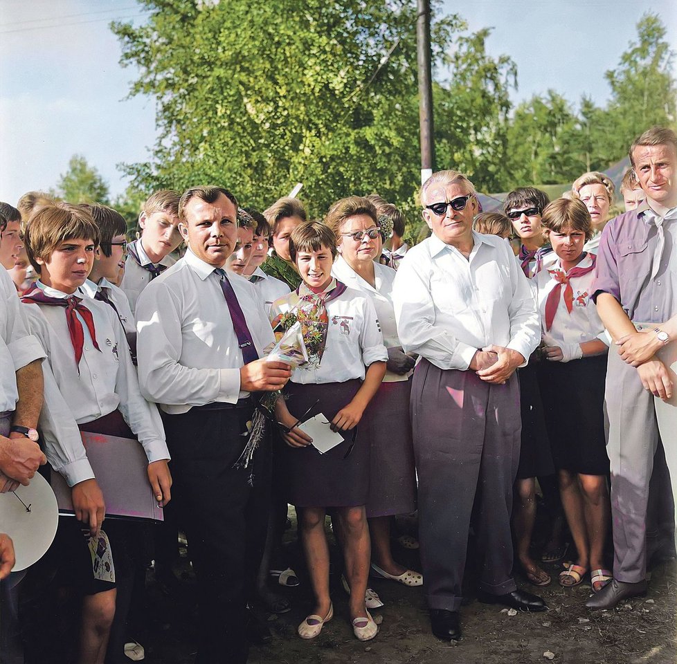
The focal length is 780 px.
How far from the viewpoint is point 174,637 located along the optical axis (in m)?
4.19

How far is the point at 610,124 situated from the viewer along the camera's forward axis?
31.2 meters

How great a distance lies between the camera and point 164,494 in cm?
341

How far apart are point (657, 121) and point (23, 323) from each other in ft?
80.5

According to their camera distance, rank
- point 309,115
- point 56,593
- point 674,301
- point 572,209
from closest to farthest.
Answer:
point 56,593 → point 674,301 → point 572,209 → point 309,115

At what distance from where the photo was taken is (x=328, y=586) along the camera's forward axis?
14.4 ft

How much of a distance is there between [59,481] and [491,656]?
233 cm

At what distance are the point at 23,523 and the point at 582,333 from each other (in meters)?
3.42

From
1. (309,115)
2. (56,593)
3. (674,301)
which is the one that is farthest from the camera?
(309,115)

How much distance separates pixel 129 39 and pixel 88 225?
1851 centimetres

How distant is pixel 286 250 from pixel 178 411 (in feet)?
6.10

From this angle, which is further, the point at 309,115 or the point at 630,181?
the point at 309,115

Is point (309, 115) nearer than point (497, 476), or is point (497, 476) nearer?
point (497, 476)

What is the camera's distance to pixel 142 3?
19641 millimetres

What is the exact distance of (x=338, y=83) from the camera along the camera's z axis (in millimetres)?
16328

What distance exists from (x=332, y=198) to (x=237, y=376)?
13.3m

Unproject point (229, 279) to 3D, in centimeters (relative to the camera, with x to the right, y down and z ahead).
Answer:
(-54, -26, 382)

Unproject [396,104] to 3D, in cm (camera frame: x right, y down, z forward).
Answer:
(128, -503, 1719)

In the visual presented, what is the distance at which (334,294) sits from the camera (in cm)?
435

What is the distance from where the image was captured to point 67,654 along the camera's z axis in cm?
345

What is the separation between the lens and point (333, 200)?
16344 millimetres

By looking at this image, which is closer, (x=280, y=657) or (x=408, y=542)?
(x=280, y=657)

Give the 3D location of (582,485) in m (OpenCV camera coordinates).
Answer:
(1.51, 0.95, 4.82)
